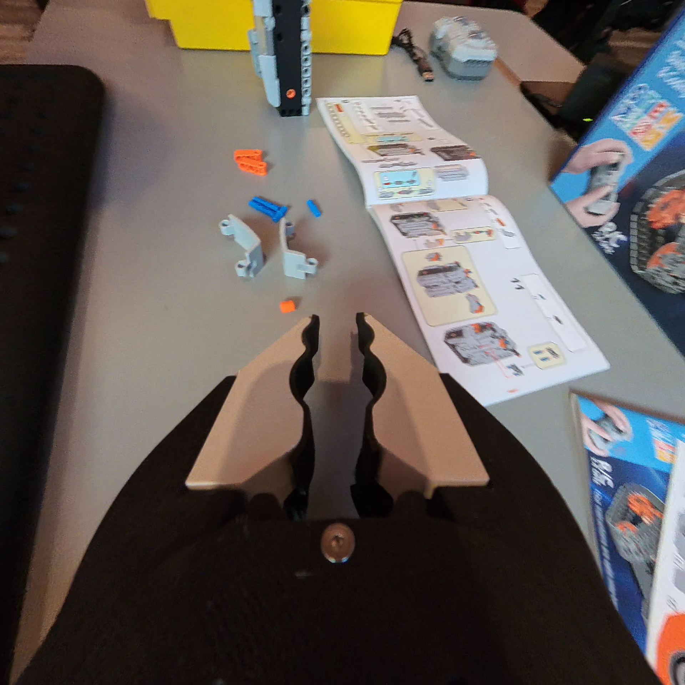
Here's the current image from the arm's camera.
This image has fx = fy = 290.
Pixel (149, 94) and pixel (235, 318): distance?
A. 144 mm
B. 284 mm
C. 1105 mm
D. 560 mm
B

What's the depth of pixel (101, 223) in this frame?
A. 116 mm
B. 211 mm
B

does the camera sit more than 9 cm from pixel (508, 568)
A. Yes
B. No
B

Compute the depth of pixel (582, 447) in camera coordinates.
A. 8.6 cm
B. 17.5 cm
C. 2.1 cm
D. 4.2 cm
B

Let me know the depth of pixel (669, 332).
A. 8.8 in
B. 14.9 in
A

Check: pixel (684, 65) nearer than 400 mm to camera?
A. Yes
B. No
A

